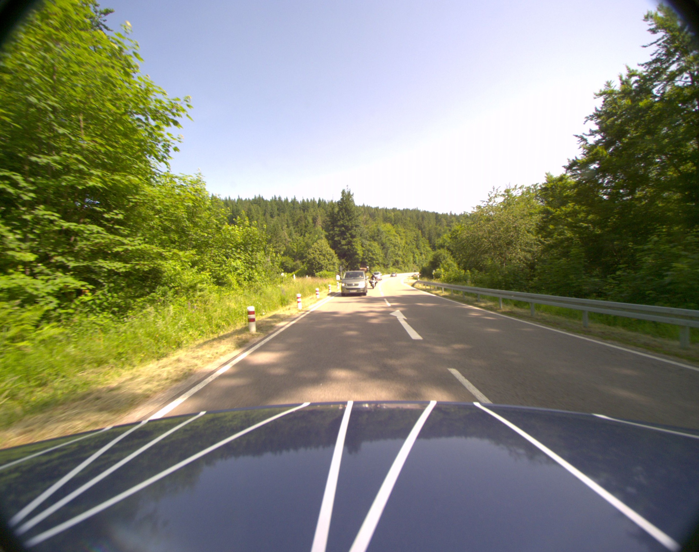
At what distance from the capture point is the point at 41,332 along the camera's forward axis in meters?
4.61

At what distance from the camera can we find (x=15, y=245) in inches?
178

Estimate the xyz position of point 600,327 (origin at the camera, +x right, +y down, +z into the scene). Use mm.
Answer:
(7969, 1571, 7848)

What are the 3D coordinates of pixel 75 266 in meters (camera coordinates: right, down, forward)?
(-5.85, -0.26, 5.22)

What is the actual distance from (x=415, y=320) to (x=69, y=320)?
8.77 metres

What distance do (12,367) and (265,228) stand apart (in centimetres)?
1200

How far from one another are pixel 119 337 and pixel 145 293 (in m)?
1.92

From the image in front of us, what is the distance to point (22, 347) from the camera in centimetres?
403

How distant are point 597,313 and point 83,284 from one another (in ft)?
40.9

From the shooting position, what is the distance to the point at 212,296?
9.16m

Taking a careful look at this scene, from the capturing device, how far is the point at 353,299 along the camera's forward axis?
16.7m

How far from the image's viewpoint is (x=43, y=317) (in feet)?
14.0

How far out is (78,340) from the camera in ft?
15.4

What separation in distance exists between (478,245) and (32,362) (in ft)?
125

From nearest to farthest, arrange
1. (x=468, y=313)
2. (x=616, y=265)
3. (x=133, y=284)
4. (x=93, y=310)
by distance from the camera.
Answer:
(x=93, y=310)
(x=133, y=284)
(x=468, y=313)
(x=616, y=265)

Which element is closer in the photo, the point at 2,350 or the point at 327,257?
the point at 2,350

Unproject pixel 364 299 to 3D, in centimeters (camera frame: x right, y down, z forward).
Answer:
(89, 139, 1618)

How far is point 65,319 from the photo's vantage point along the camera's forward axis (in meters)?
4.75

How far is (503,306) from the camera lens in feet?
42.8

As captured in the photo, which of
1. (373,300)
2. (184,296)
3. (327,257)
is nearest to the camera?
(184,296)

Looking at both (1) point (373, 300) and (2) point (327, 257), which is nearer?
(1) point (373, 300)

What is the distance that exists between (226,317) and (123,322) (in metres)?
2.94

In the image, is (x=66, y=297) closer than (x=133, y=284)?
Yes
